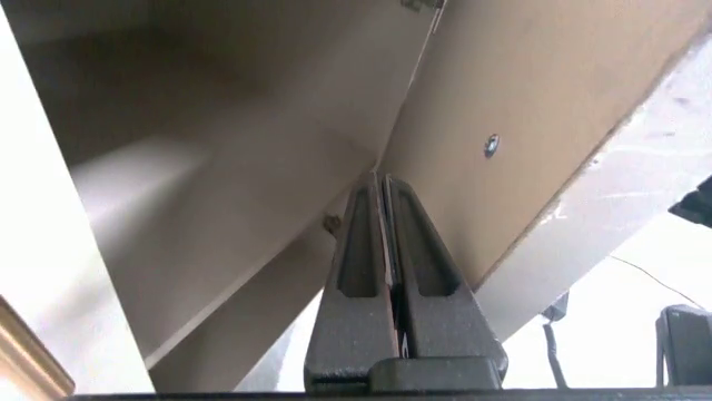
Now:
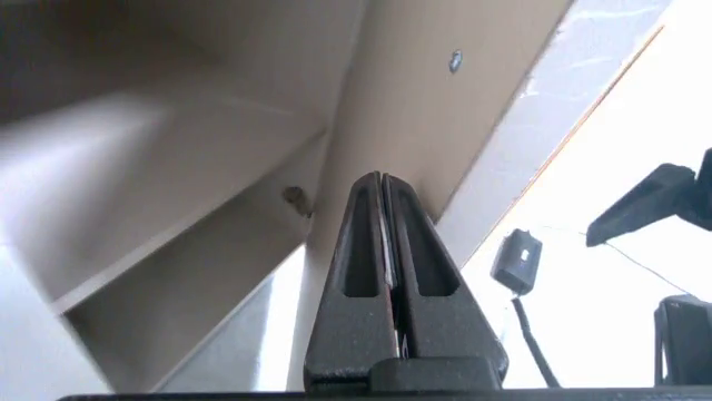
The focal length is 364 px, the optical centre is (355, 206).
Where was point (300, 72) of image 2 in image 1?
[346, 105]
